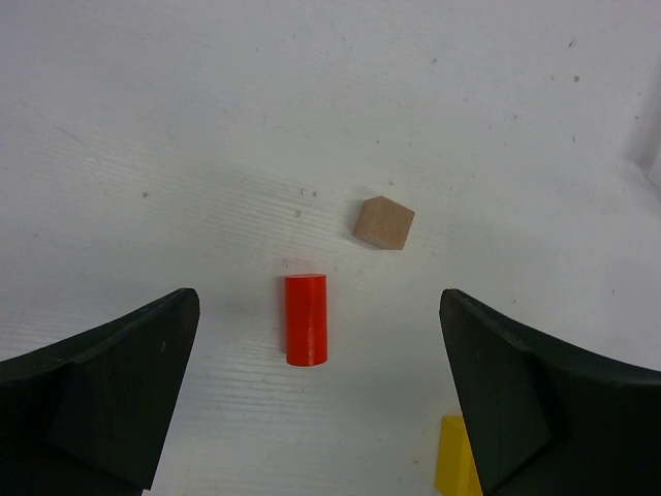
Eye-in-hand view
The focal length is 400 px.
| the point at (449, 179) range from camera | 27.7 cm |
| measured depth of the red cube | not in this picture |
